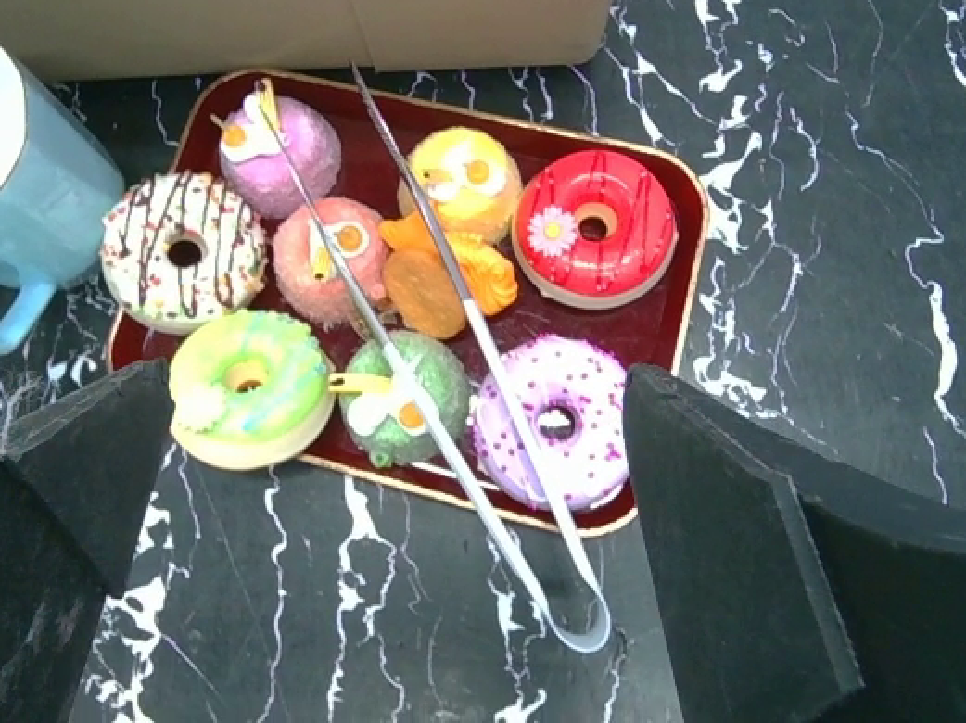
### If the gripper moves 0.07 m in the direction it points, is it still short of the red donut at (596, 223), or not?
yep

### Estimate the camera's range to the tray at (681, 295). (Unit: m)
0.338

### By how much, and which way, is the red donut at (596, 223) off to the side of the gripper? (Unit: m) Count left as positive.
-0.081

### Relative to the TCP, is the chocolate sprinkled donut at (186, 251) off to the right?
nope

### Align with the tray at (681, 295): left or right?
right

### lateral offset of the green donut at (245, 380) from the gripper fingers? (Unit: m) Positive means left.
0.068

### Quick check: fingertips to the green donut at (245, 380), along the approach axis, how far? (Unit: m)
0.102

